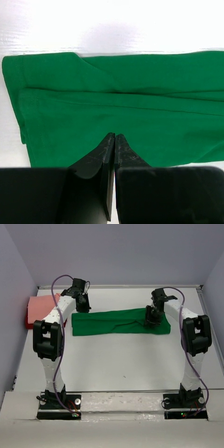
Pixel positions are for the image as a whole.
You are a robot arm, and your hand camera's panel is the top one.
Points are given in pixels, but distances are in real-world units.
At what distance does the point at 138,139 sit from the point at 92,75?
0.106 m

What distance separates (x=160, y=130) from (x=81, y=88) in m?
0.119

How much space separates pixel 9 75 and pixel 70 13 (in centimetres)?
9.5

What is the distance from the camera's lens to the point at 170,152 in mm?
262

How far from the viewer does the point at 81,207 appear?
0.047 metres

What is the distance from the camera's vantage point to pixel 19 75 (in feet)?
0.688

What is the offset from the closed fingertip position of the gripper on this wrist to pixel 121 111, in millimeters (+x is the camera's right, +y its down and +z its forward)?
(9, -19, 84)

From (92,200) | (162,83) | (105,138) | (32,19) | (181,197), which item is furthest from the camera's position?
(162,83)

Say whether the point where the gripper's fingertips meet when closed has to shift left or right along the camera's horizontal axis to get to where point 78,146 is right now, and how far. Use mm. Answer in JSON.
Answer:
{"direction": "left", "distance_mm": 48}

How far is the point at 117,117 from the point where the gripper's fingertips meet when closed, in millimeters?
88

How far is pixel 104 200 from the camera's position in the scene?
0.066 m

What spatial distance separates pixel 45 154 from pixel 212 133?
0.771 feet

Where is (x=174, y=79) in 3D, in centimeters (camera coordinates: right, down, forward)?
(8.0, -4.2, 23.1)

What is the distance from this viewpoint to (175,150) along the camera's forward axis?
26.1cm

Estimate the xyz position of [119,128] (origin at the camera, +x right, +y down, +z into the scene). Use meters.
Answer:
(0.010, 0.021, 0.242)

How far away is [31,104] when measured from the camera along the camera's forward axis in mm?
220

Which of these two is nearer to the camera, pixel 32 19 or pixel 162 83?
pixel 32 19

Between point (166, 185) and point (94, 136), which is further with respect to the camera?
point (94, 136)

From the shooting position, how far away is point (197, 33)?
0.729ft

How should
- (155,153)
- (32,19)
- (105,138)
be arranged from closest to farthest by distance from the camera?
(105,138) < (32,19) < (155,153)

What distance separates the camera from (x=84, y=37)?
0.698ft

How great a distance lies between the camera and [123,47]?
0.220m

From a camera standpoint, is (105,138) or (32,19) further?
(32,19)

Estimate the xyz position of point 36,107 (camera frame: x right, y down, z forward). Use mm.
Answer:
(-90, -6, 222)

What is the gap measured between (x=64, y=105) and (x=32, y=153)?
0.081 meters

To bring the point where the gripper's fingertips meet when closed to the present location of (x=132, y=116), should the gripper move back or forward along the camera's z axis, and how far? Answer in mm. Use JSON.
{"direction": "forward", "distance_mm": 88}

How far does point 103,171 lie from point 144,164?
0.80 inches
